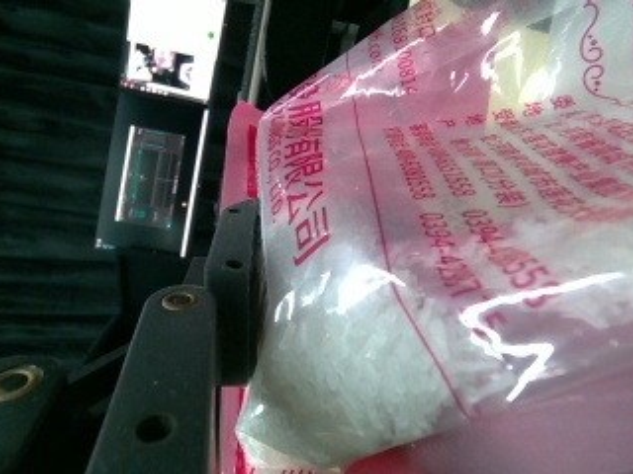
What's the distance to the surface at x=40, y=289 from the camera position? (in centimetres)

Roughly 193.6 centimetres.

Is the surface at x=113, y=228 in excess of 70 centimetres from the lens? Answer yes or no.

Yes.

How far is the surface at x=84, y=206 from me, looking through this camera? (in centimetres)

Roughly 191.6 centimetres.

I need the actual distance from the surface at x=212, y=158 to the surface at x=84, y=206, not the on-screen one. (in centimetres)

Roughly 71.3 centimetres.

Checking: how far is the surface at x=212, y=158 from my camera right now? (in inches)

Roughly 67.7 inches.

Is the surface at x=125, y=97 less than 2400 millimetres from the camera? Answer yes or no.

Yes.

